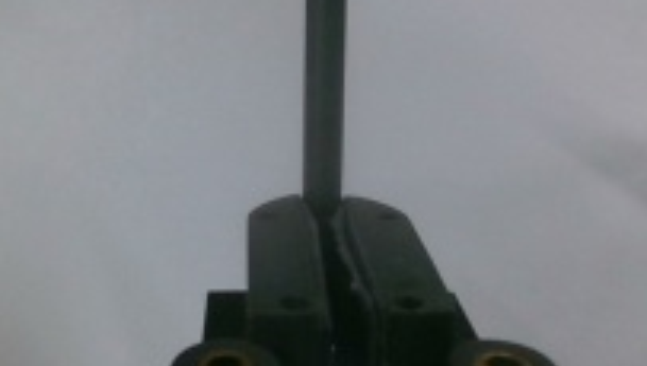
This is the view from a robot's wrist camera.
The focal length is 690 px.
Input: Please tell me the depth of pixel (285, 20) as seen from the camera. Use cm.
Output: Looks like 32.3 centimeters.
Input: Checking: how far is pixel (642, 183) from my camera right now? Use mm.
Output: That's 250 millimeters.
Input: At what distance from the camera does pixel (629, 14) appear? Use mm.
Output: Looks like 322 millimeters.
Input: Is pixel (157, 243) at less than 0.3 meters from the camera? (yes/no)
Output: yes
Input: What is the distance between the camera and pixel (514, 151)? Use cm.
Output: Pixel (514, 151) sits about 26.1 centimeters away.
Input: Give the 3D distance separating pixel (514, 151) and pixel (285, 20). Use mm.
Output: My estimate is 124 millimeters.
